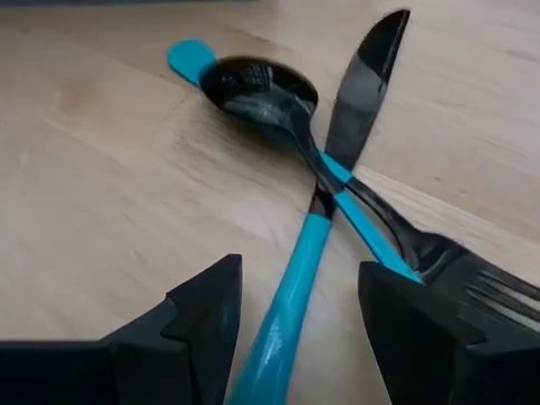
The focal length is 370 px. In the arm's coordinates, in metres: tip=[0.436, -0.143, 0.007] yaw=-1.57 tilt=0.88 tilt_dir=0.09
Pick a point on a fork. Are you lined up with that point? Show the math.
Fork: at (493, 295)
Where the gripper would land, going straight down: (305, 279)
Gap right in the picture ≈ 0.060 m
Gap up in the picture ≈ -0.005 m
Picture right, in the arm's axes = (cos(yaw), sin(yaw)) = (cos(-1.57), sin(-1.57)) = (0.001, -1.000)
Picture up, in the arm's axes = (-sin(yaw), cos(yaw)) = (1.000, 0.001)
Move = gap right × picture right + gap up × picture up = 0.060 × (0.001, -1.000) + (-0.005) × (1.000, 0.001) = (-0.005, -0.060) m
Goal = tip + move = (0.436, -0.143) + (-0.005, -0.060) = (0.431, -0.203) m
Distance to move = √((-0.005)² + (-0.060)²) = 0.060 m
Lined up (within 0.02 m)? 0.060 ≥ 0.02, so no
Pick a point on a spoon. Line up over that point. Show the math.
Spoon: at (258, 91)
Where the gripper would land, going straight down: (305, 279)
Gap right in the picture ≈ -0.016 m
Gap up in the picture ≈ 0.075 m
Picture right, in the arm's axes = (cos(yaw), sin(yaw)) = (cos(-1.57), sin(-1.57)) = (0.001, -1.000)
Picture up, in the arm's axes = (-sin(yaw), cos(yaw)) = (1.000, 0.001)
Move = gap right × picture right + gap up × picture up = -0.016 × (0.001, -1.000) + 0.075 × (1.000, 0.001) = (0.075, 0.016) m
Goal = tip + move = (0.436, -0.143) + (0.075, 0.016) = (0.511, -0.127) m
Distance to move = √(0.075² + 0.016²) = 0.077 m
Lined up to begin with (within 0.02 m)? 0.077 ≥ 0.02, so no
